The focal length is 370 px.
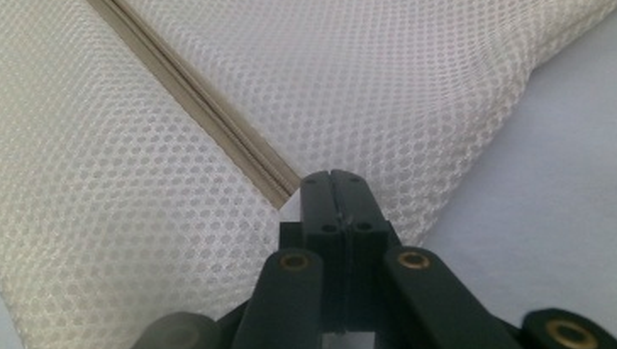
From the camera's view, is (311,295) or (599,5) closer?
(311,295)

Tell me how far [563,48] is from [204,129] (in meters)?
0.141

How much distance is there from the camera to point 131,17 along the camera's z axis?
163 millimetres

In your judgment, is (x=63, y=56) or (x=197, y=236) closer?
(x=197, y=236)

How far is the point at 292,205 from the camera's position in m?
0.097

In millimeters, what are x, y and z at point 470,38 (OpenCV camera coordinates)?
(59, -50, 138)

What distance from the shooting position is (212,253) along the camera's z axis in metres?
0.091

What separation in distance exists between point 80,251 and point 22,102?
0.070 metres

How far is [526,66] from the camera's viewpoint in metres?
0.118

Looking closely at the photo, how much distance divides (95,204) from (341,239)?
0.218ft

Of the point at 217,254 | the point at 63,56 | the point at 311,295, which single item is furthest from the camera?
the point at 63,56

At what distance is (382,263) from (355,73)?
8.2 centimetres

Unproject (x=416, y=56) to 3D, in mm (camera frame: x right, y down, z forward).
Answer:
(39, -43, 137)

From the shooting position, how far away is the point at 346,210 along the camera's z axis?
0.079m

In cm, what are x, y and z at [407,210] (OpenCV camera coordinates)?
(2.5, 0.9, 9.4)

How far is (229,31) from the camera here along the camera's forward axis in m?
0.153

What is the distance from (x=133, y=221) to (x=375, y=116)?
0.247 ft

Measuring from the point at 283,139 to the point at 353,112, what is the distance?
0.024 meters

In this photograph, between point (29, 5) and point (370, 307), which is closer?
point (370, 307)

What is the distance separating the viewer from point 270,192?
0.333 feet

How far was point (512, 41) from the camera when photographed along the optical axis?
124 millimetres

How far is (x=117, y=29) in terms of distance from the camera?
159 mm

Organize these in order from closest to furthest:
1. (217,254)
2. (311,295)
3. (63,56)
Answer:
(311,295) < (217,254) < (63,56)
